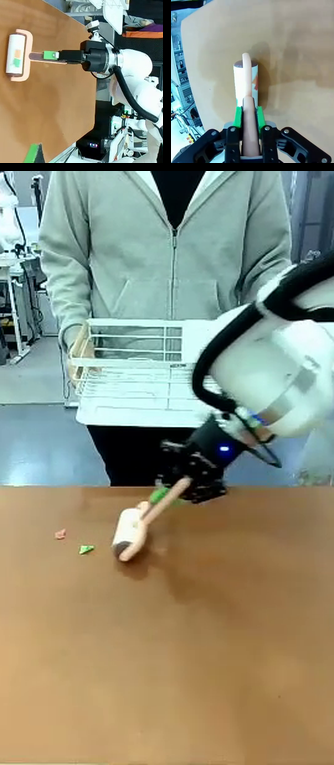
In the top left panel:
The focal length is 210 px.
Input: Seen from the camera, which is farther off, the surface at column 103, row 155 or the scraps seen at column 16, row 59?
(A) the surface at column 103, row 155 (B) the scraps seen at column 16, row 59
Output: A
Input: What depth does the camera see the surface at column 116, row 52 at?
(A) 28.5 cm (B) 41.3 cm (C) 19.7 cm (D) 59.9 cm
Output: D
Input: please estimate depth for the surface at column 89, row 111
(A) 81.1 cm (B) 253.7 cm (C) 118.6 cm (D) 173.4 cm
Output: C
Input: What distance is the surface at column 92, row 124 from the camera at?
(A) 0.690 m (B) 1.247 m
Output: B
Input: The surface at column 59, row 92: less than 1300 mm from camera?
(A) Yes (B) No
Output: A
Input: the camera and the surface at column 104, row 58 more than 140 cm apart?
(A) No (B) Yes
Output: A
